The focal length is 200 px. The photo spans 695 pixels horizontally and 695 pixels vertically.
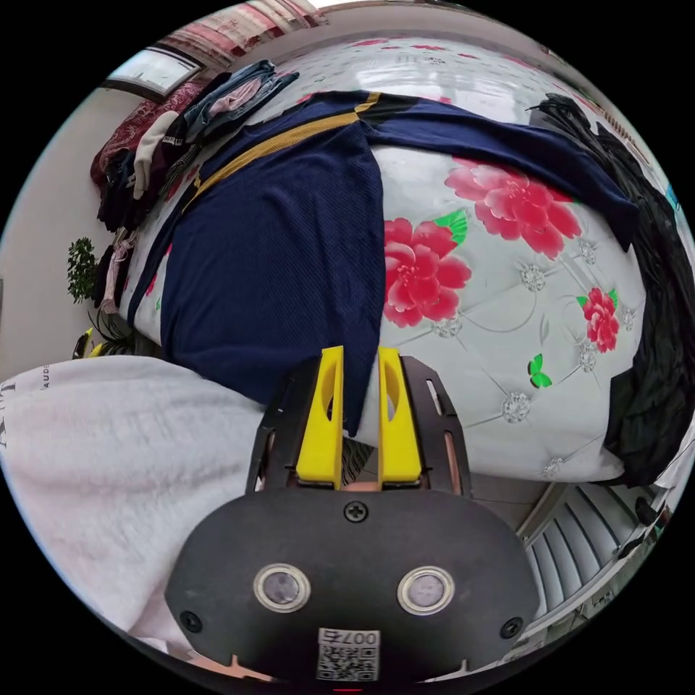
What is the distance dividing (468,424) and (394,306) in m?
0.15

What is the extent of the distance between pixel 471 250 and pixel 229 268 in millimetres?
340

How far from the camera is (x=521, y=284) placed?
0.16m

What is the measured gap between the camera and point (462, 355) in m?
0.18

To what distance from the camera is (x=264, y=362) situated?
25.1 cm

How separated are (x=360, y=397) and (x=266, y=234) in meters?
0.26

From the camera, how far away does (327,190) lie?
0.23 m

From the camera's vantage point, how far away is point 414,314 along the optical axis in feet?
0.66

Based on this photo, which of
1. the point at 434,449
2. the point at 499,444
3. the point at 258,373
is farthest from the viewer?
the point at 258,373

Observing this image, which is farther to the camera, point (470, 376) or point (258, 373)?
point (258, 373)

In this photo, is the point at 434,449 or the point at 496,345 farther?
the point at 496,345

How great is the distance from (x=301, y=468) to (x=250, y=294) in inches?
10.52

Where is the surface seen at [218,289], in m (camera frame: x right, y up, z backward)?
(-0.214, 0.109, -0.285)

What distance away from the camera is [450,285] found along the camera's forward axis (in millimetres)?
189

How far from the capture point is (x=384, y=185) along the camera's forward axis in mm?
206

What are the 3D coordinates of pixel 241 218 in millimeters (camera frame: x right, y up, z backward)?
(-183, 234, -272)

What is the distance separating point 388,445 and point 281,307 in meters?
0.22

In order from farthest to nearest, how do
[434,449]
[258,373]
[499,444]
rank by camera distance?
[258,373] → [499,444] → [434,449]

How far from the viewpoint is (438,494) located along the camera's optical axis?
46mm

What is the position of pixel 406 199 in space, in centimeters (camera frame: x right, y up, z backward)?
(7.1, 19.0, -19.9)

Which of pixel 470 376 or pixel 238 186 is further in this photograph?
pixel 238 186

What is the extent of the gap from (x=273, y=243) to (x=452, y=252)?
233mm

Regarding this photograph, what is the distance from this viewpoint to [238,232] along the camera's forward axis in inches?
10.76
